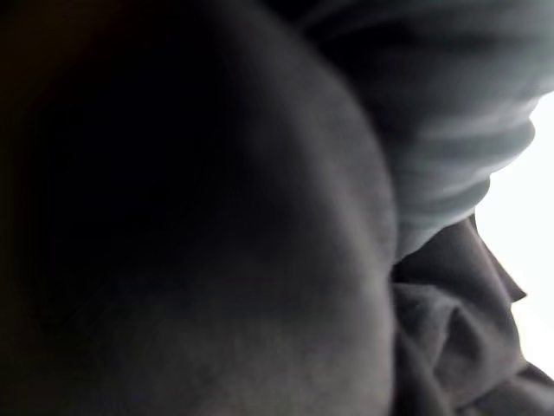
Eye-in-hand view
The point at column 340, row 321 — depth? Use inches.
The camera is 3.1 in from the point at column 340, row 321.
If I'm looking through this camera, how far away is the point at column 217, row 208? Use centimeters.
It's roughly 6.4 cm from the lens.
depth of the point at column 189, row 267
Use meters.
About 0.060 m.
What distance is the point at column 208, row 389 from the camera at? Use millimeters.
Depth: 61 mm.
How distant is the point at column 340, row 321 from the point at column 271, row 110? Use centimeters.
That's roughly 6.0 cm.
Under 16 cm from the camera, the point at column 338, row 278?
Yes
